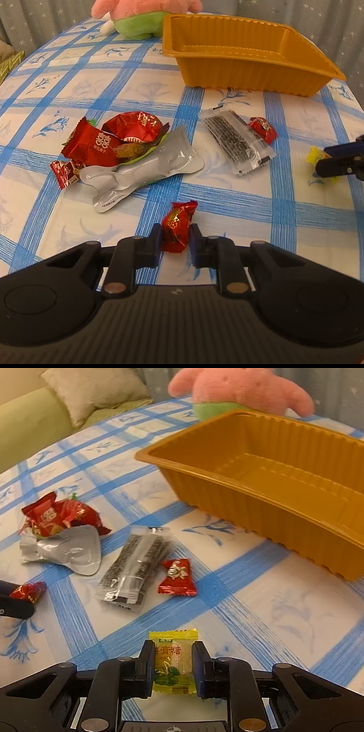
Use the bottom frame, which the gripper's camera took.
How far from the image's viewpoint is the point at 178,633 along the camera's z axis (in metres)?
0.14

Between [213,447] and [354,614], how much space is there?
10.56 inches

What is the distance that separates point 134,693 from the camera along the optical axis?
84 millimetres

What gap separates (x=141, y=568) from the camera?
221 mm

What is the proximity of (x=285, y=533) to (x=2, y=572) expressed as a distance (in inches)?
12.57

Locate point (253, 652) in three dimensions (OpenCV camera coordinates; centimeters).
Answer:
(5.2, 7.2, 17.8)

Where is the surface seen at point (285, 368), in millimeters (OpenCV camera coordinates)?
(297, -531, 602)

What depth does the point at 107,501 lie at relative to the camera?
1.139ft

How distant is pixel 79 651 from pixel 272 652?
0.489ft

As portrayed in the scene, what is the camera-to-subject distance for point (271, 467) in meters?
0.35

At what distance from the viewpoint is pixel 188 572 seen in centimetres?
22.2

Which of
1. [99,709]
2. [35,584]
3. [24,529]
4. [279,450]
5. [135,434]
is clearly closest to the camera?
[99,709]

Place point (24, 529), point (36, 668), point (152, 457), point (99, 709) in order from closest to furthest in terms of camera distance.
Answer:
point (99, 709) < point (36, 668) < point (152, 457) < point (24, 529)

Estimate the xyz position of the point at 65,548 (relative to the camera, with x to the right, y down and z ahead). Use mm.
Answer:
(-118, -4, 256)

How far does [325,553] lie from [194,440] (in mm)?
210

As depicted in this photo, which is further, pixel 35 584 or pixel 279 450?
pixel 279 450

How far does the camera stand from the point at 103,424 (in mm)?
624

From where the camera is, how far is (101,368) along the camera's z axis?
3.616 ft

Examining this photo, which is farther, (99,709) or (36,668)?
(36,668)

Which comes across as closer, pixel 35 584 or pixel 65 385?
pixel 35 584

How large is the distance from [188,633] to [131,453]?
387 mm

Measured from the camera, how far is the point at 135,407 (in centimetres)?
105.6

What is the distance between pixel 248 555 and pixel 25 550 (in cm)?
24.9
